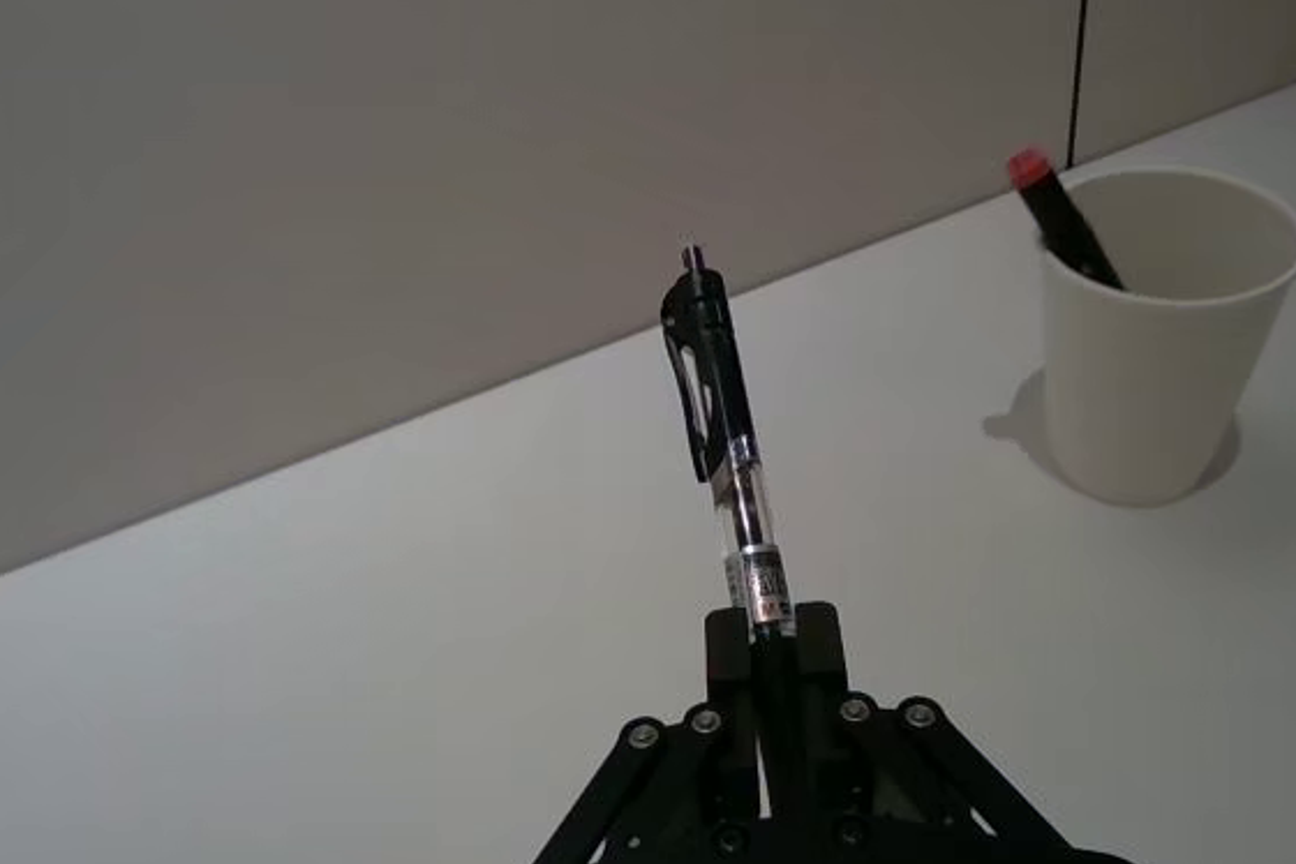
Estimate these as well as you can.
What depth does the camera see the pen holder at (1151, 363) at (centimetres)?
Close to 30.5 centimetres.
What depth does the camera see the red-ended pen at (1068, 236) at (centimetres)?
Close to 30.6 centimetres.
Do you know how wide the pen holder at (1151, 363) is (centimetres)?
Looks like 7.8 centimetres.
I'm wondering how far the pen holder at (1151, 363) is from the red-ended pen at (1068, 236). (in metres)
Somewhere around 0.051 metres.
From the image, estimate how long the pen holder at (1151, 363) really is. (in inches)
I'd say 5.1 inches.
